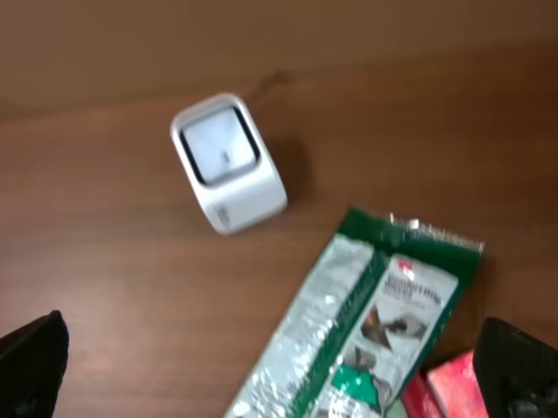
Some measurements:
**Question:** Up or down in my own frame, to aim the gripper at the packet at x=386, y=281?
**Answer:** down

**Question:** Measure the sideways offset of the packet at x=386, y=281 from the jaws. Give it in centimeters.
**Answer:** right by 10.4

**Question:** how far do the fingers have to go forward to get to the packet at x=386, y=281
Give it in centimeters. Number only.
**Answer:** 24.4

